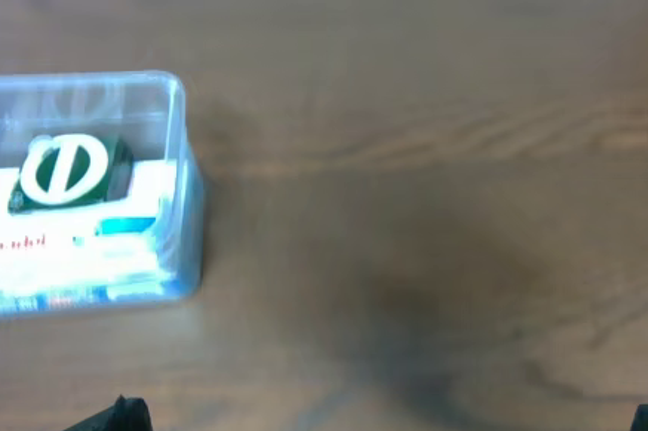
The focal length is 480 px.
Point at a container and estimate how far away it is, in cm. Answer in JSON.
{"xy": [104, 251], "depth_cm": 29.1}
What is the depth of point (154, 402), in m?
0.315
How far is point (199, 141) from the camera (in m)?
0.413
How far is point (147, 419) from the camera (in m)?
0.094
